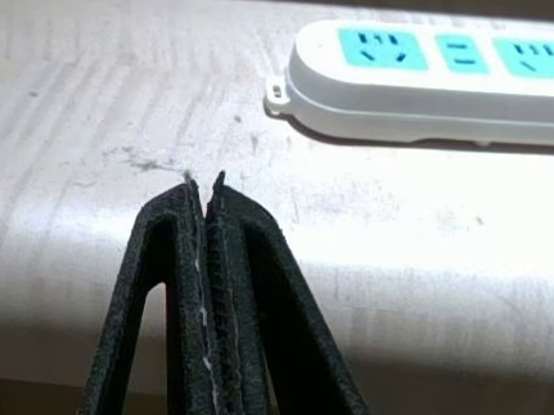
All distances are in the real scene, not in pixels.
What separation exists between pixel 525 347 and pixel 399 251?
55 millimetres

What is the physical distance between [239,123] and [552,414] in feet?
0.552

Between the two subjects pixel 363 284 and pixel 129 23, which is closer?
pixel 363 284

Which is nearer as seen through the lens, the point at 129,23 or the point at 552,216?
the point at 552,216

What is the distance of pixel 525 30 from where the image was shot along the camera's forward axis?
18.02 inches

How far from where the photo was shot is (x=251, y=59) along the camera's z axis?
40.6cm

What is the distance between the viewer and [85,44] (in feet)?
1.312

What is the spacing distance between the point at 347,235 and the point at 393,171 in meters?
0.045

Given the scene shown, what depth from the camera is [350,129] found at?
1.166 feet

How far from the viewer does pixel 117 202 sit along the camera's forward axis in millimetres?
315

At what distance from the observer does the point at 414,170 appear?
1.162 ft

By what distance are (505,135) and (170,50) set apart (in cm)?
15.6

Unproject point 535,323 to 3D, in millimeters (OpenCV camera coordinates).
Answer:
(91, 42, 320)

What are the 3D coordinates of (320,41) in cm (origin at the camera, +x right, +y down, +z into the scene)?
(1.7, -6.9, 36.2)

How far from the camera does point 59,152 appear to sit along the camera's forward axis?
33.3 cm

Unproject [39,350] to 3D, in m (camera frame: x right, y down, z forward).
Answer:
(-0.092, 0.055, 0.312)

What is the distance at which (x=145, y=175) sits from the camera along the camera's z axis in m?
0.330

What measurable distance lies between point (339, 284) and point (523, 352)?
6.9 centimetres

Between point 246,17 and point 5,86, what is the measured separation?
0.442 feet

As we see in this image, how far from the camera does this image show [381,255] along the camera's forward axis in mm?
318
